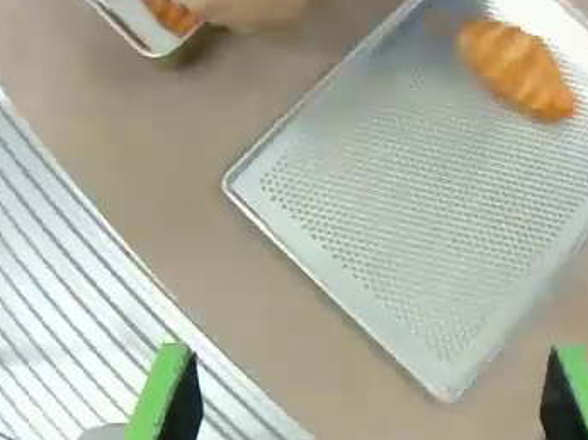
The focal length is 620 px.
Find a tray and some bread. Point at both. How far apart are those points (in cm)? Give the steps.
Tray: pixel (434, 206), depth ≈ 60.4 cm
Bread: pixel (507, 56), depth ≈ 58.9 cm
Offset in the image plane ≈ 16.4 cm
Depth offset = 60.4 - 58.9 = 1.5 cm
Distance = √(offset in the image plane² + depth offset²) = √(16.4² + 1.5²) = 16.5 cm
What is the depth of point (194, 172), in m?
0.610
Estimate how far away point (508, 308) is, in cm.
58.2
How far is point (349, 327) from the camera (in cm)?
58.0
